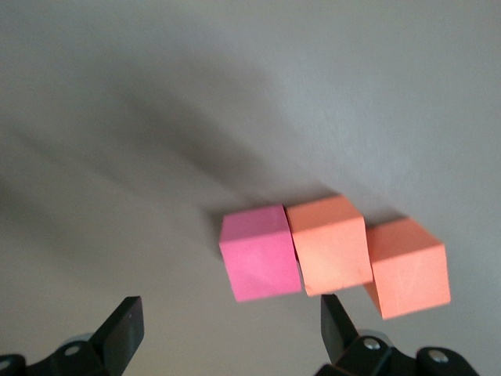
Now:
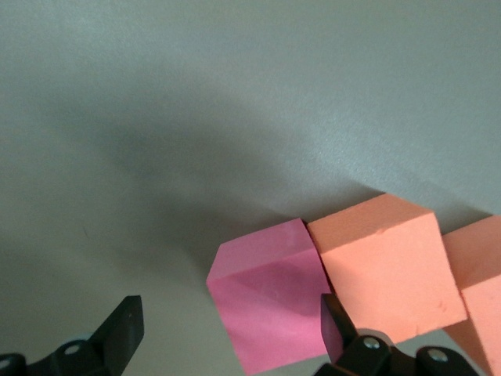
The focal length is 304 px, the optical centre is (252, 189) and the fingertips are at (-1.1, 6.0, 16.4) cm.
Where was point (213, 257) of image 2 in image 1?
[220, 226]
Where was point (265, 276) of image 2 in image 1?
[256, 244]
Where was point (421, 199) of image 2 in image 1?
[364, 200]
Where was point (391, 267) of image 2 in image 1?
[333, 246]
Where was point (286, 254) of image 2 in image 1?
[270, 231]
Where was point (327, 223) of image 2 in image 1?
[299, 212]
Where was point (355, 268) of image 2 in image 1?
[312, 245]
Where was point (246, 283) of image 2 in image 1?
[243, 247]
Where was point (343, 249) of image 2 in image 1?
[306, 232]
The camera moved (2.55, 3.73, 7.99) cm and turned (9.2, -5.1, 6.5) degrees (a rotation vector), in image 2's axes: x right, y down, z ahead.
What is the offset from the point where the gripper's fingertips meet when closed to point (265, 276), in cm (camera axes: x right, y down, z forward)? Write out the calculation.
In image 1: (256, 244)
Lens distortion: small
With the camera's turn undone = (256, 244) rotated by (-9.2, 5.1, -6.5) degrees = (293, 294)
Disparity in x = 293 − 265 = 28 px
Pixels from centre = 293 − 252 = 41 px
Depth = (focal length × move right − pixels from centre × move ahead) / disparity = (304 × 2.55 − 41 × 7.99) / 28 = (775.2 − 327.59) / 28 = 447.61 / 28 = 16.0 cm
Right of the camera = (x − centre x) × depth / focal length = (265 − 252) × 16.0 / 304 = 0.7 cm
Down from the camera = (y − centre y) × depth / focal length = (276 − 189) × 16.0 / 304 = 4.6 cm
Offset = (right, down, depth) − fingertips = (0.7, 4.6, 16.0) − (-1.1, 6.0, 16.4) = (1.8, -1.4, -0.4) cm
If I closed now, would that point be between the fingertips? maybe
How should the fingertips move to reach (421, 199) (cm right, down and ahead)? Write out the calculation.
In image 1: (364, 200)
Lens distortion: small
With the camera's turn undone = (364, 200) rotated by (-9.2, 5.1, -6.5) degrees = (401, 236)
Disparity in y = 236 − 199 = 37 px
Pixels from centre = 236 − 189 = 47 px
Depth = (focal length × move down − pixels from centre × move ahead) / disparity = (304 × 3.73 − 47 × 7.99) / 37 = (1133.92 − 375.53) / 37 = 758.39 / 37 = 20.5 cm
Right of the camera ≈ 11.6 cm
Down from the camera ≈ 0.7 cm
Offset = (right, down, depth) − fingertips = (11.6, 0.7, 20.5) − (-1.1, 6.0, 16.4) = (12.7, -5.3, 4.1) cm
If I closed now, would that point be between the fingertips? no
